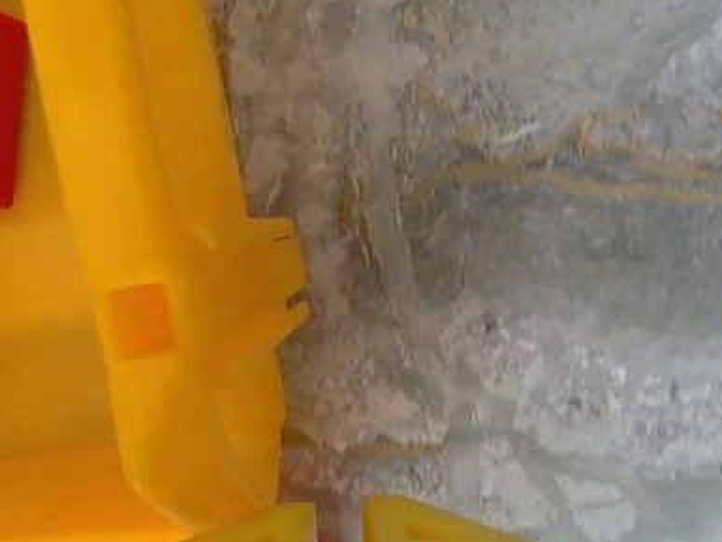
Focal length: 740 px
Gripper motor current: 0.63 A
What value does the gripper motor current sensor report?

0.63 A

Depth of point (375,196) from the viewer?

14.7 cm.

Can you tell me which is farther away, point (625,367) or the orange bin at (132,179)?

Point (625,367).

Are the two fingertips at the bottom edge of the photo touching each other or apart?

Apart

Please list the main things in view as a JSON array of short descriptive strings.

["yellow plastic bin", "red object", "grey stone-patterned surface", "yellow gripper fingertips"]

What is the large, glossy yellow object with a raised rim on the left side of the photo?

A plastic bin

